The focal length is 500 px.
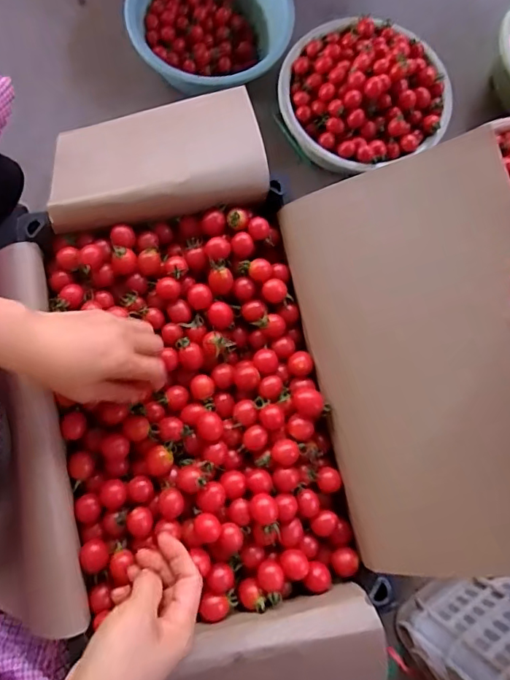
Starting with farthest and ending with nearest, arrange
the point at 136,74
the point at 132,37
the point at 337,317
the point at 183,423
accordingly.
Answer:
the point at 136,74, the point at 132,37, the point at 337,317, the point at 183,423

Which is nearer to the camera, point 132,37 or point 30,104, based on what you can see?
point 132,37

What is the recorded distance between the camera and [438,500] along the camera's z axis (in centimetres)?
45.8

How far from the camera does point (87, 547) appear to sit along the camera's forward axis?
1.453ft

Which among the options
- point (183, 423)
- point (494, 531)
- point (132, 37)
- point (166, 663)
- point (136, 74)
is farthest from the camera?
point (136, 74)

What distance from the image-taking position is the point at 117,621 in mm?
337

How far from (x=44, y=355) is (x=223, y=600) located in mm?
271

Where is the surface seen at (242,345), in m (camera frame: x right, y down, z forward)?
(-0.017, 0.003, 0.529)

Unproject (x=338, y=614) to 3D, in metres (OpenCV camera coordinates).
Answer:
(0.064, 0.225, 0.451)

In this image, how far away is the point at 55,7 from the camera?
81.9cm

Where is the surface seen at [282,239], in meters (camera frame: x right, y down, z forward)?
(0.025, -0.107, 0.519)

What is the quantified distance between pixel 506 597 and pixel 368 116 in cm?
65.9

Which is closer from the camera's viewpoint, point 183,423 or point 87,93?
point 183,423

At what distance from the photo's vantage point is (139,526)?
45.1cm

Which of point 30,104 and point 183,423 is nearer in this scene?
point 183,423

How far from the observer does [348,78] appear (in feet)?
2.337

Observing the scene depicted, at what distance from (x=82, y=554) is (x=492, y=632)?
49.3cm

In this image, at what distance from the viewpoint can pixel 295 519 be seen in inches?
19.30

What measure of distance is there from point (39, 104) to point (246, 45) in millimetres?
389

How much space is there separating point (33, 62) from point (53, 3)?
11.4cm

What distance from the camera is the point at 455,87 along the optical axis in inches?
36.22

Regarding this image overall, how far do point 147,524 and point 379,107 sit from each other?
653mm

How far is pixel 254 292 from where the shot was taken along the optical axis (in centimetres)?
50.9
